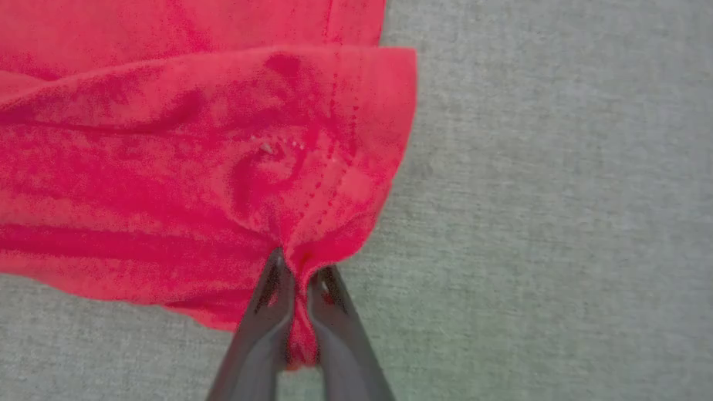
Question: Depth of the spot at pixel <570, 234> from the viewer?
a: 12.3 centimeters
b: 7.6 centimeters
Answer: a

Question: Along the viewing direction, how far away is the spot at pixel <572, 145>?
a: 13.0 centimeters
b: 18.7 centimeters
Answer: a

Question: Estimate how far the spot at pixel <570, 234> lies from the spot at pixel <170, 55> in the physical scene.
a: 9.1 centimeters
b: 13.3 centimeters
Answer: b

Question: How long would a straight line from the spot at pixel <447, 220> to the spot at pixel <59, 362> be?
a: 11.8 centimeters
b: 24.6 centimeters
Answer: a

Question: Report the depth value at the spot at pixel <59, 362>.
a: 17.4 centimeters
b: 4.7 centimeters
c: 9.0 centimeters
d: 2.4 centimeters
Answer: c

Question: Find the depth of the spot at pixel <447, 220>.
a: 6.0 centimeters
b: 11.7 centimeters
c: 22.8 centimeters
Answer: b

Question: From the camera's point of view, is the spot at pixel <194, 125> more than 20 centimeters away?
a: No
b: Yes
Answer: a

